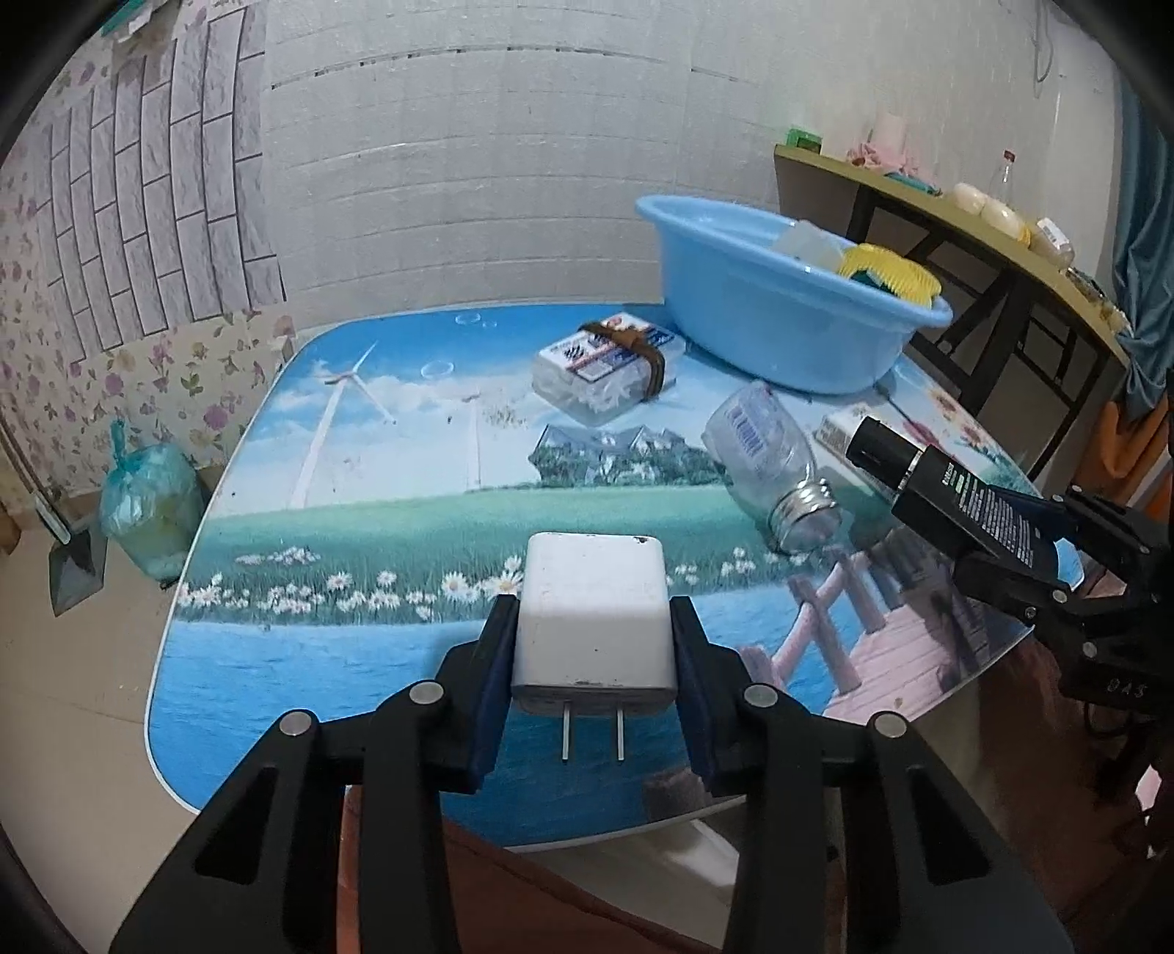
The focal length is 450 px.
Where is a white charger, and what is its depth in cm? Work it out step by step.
Pixel: (593, 650)
Edge pixels: (515, 646), (672, 646)
Apparent size = 672 - 515 = 157 px
Actual size ~ 3.7 cm
Depth = focal length * actual size / apparent size = 450 * 3.7 / 157 = 10.6 cm
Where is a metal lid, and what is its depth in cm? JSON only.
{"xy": [805, 518], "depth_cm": 16.7}
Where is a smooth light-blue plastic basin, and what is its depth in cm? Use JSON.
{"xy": [797, 326], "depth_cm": 23.6}
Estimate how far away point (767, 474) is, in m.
0.18
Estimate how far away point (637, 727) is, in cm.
12.7
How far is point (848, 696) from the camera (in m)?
0.14
